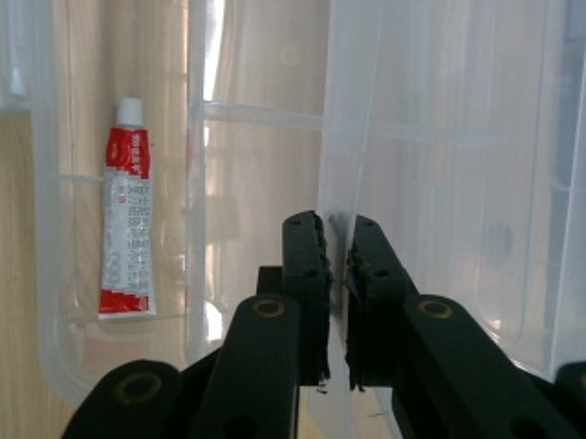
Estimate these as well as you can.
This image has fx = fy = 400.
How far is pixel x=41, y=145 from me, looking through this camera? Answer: Approximately 15.1 centimeters.
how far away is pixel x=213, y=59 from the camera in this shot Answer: It's about 25.9 centimeters away.
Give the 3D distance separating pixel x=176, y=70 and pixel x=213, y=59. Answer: ~2.5 centimeters
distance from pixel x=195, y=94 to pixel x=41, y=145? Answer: I'd say 12.7 centimeters.
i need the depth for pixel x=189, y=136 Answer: Estimated at 26.5 centimeters.
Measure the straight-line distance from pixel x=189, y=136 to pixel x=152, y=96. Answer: Roughly 3.4 centimeters in a straight line.
